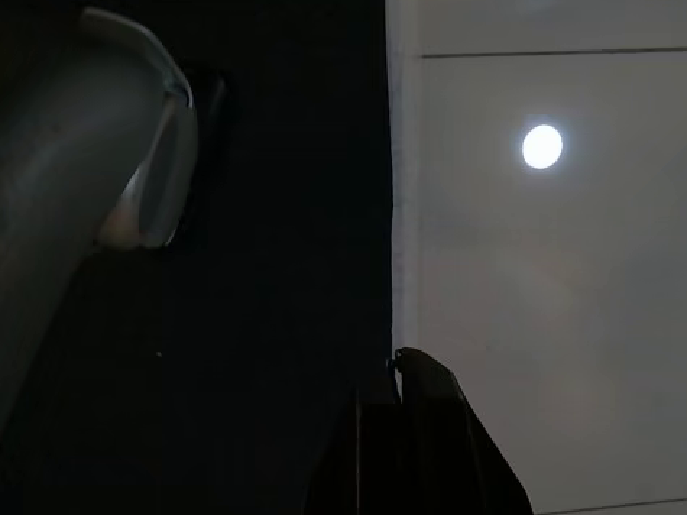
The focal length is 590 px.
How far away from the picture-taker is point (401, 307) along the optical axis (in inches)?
26.19

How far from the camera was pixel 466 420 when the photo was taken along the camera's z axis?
3.29 inches

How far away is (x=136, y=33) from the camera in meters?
0.26

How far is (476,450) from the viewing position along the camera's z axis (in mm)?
79

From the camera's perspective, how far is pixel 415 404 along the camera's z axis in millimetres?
86

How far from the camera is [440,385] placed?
8.9 centimetres
